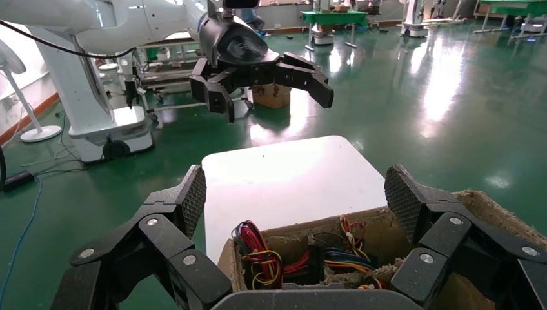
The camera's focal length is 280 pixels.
depth of pixel (491, 140)
Options: 10 ft | 7 ft | 5 ft
7 ft
farther from camera: pixel (24, 119) or pixel (278, 61)?
Options: pixel (24, 119) | pixel (278, 61)
pixel (24, 119)
Can you tell how far pixel (504, 170) is from the camera?
Options: 6 ft | 11 ft
6 ft
Check whether pixel (501, 88) lies at a greater depth than pixel (165, 153).
Options: Yes | No
Yes
